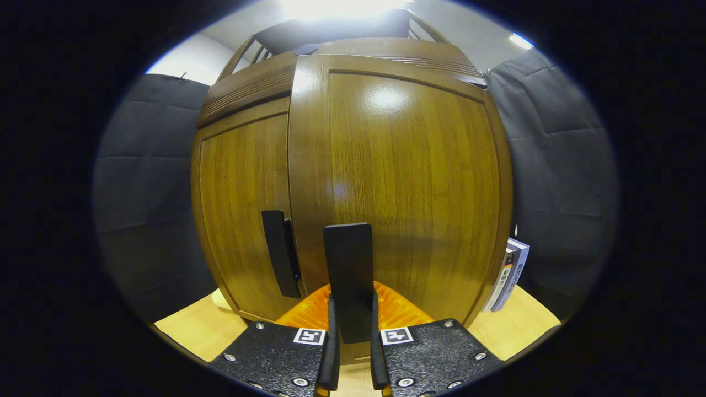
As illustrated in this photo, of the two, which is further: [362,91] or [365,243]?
[362,91]

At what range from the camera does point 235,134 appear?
0.738 ft

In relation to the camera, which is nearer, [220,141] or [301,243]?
[301,243]

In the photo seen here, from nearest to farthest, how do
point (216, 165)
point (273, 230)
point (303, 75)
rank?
point (303, 75)
point (273, 230)
point (216, 165)

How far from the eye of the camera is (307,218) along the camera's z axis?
0.144m

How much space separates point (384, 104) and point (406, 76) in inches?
2.26

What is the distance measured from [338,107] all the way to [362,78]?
5.3 centimetres

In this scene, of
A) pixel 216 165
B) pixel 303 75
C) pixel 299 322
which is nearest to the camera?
pixel 299 322

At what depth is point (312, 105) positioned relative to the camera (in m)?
0.138

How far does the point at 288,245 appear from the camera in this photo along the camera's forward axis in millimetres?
201

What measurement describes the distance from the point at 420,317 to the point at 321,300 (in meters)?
0.066

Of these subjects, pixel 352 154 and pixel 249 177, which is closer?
pixel 352 154

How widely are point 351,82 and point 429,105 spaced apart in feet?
0.294

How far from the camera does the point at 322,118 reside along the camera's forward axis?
141 mm

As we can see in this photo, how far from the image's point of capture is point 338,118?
0.149 metres

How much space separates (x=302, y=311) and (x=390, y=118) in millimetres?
199

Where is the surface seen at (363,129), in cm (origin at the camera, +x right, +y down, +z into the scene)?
(0.9, -7.9, 15.4)

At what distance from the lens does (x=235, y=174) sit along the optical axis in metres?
0.232

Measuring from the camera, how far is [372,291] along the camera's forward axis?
0.352 feet

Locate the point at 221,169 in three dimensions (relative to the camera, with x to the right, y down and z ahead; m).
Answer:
(-0.226, -0.064, 0.233)

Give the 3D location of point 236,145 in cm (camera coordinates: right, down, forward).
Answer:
(-19.2, -10.5, 22.7)

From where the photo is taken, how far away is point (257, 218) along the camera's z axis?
23.7cm

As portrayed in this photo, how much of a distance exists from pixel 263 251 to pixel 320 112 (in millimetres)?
236
